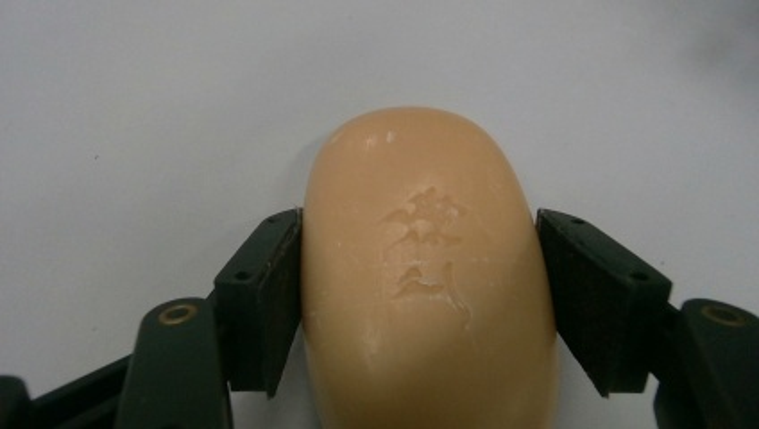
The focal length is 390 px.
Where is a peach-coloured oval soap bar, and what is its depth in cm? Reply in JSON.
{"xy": [428, 313], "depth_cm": 6.9}
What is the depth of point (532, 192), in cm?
11.7
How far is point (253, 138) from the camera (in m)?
0.122
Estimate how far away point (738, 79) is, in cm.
13.6
